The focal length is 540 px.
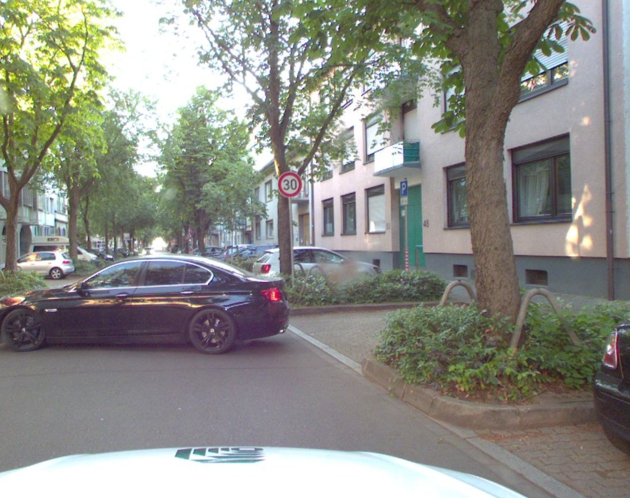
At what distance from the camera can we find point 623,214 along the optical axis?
38.9 feet

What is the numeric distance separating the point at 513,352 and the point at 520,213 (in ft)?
34.8

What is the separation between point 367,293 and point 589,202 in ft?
16.1

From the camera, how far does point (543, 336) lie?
5.58 m

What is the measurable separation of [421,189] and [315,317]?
986 centimetres

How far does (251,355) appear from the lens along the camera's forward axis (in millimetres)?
7460

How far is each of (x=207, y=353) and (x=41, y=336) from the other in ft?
8.76

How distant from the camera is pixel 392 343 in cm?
649

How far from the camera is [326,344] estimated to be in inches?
335

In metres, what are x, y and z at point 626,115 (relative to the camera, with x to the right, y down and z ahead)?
(5.76, -2.54, 11.68)

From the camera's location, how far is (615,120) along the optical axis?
1192 centimetres

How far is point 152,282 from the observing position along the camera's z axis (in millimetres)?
7869

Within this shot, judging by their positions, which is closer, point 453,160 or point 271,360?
point 271,360

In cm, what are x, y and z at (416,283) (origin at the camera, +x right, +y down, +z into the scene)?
(223, 81, 1342)

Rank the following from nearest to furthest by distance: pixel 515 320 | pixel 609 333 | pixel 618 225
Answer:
pixel 609 333 < pixel 515 320 < pixel 618 225

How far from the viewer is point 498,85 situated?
17.4ft

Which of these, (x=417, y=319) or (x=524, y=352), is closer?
(x=524, y=352)

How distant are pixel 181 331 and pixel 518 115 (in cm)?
1081

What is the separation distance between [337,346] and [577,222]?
725cm

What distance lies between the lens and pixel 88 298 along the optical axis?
7.50 meters

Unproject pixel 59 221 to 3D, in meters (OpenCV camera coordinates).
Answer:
(-27.39, -2.90, 53.26)

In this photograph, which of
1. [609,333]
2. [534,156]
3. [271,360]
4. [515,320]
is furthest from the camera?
[534,156]

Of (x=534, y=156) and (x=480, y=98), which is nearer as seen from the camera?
(x=480, y=98)
